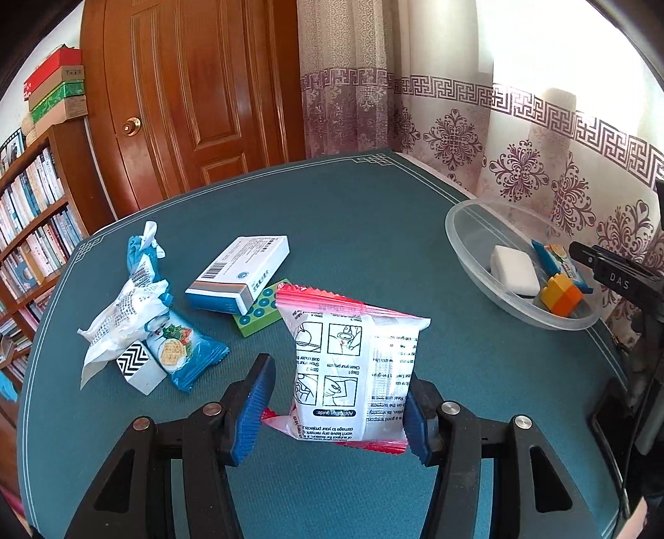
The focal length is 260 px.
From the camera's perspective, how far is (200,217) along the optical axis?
37.1 centimetres

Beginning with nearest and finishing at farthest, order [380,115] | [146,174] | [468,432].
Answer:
[468,432]
[380,115]
[146,174]

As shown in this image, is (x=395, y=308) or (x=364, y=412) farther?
(x=395, y=308)

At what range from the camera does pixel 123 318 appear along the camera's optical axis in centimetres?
15.3

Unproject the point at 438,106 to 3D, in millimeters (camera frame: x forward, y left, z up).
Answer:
(429, -220, 348)

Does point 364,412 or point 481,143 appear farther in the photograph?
point 481,143

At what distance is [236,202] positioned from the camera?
393mm

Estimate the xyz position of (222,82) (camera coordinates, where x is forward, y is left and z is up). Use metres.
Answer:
(0.687, 0.391, 0.683)

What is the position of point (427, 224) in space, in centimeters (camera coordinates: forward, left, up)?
(32.5, -12.7, 6.2)

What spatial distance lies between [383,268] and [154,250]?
26.7 centimetres

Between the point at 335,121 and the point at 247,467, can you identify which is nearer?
the point at 247,467

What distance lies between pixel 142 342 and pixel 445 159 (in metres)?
0.63

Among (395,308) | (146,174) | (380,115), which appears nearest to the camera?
(395,308)

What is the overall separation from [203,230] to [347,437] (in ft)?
1.13

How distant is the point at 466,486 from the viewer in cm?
3.9

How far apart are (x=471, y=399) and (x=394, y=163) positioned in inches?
18.35

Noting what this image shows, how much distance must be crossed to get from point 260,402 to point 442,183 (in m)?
0.46

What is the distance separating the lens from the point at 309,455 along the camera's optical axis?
135 mm

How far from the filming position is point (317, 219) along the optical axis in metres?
0.34

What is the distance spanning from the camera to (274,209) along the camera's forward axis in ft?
1.21

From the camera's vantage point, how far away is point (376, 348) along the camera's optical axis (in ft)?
0.29

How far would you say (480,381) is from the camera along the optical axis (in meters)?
0.16

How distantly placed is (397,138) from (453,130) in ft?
0.52
